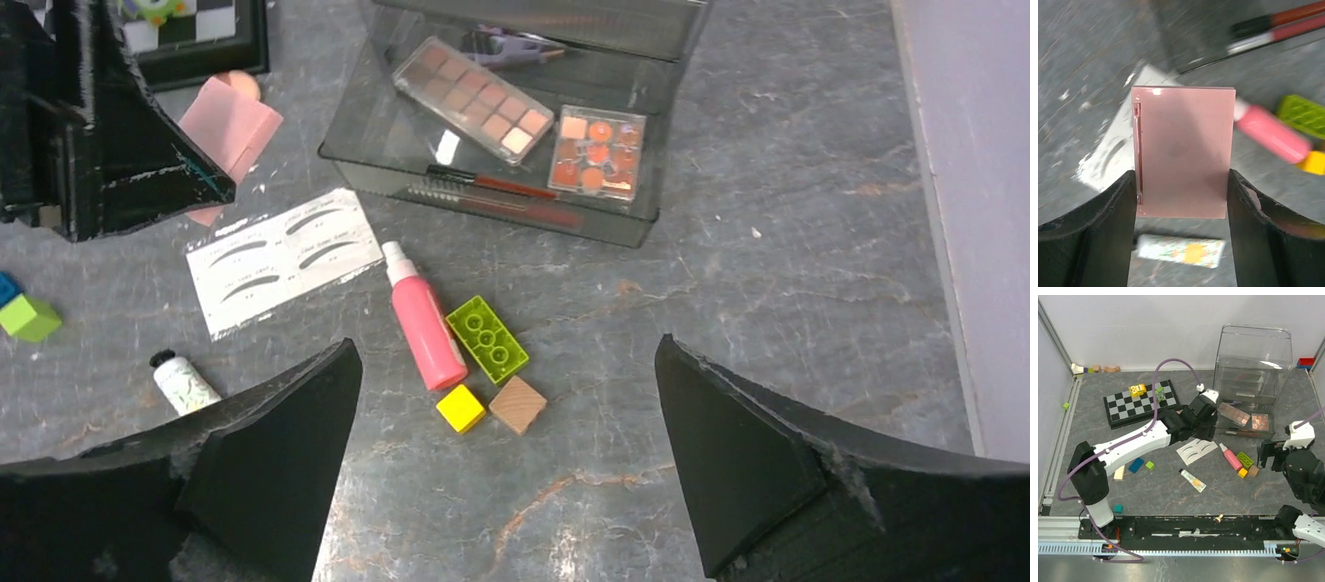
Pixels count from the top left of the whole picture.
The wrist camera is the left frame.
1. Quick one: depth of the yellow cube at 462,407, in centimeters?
Depth: 37.3 centimeters.
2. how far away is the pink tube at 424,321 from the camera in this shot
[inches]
Around 15.4 inches.
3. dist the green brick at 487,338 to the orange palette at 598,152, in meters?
The distance is about 0.167 meters.
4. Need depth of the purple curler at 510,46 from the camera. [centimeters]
41.5 centimeters from the camera.
